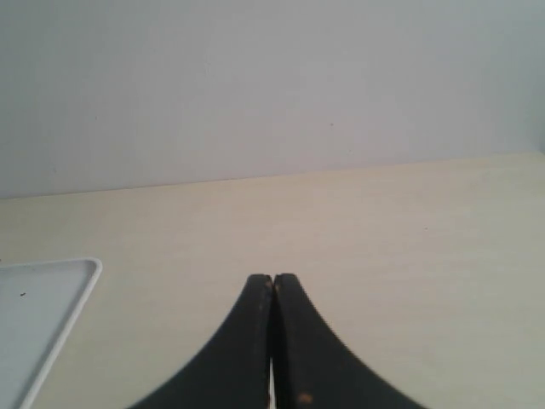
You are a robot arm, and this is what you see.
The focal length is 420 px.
* **closer one (the point at (x=163, y=265), the point at (x=290, y=288)):** The point at (x=290, y=288)
* **farther from viewpoint the point at (x=460, y=246) vs the point at (x=173, y=182):** The point at (x=173, y=182)
* **depth at the tray:** 43.5 cm
